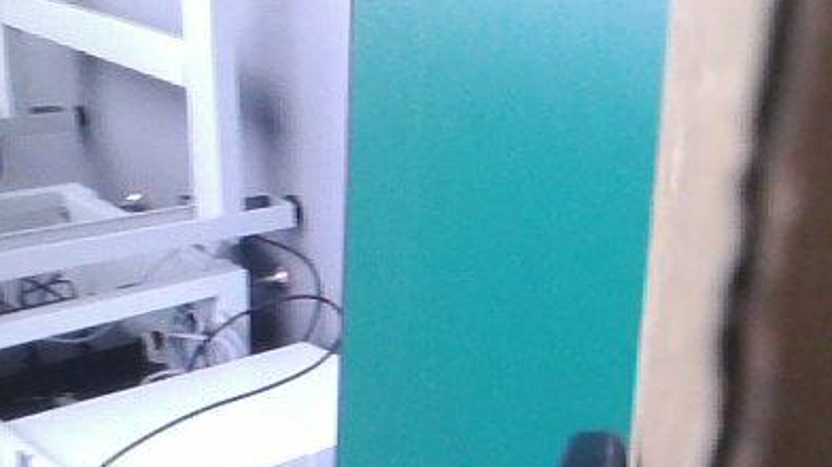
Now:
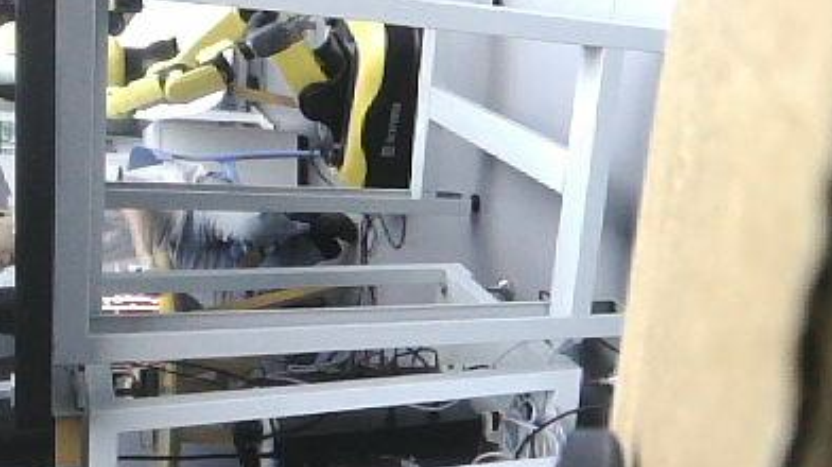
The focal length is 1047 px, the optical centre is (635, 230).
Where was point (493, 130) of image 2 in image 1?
[88, 28]
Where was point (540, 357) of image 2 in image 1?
[195, 264]
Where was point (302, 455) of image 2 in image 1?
out of view
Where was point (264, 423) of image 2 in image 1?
out of view
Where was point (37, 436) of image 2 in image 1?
out of view
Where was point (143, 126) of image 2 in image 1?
out of view
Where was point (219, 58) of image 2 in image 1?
out of view
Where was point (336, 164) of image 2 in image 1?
out of view
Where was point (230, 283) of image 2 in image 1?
out of view
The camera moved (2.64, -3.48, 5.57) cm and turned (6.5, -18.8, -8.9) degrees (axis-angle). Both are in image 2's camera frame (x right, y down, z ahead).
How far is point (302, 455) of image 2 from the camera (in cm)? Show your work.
In image 1: out of view, so can't triangulate
Depth by eye ≈ 210.8 cm
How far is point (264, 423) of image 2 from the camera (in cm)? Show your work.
In image 1: out of view, so can't triangulate
Depth by eye ≈ 210.8 cm
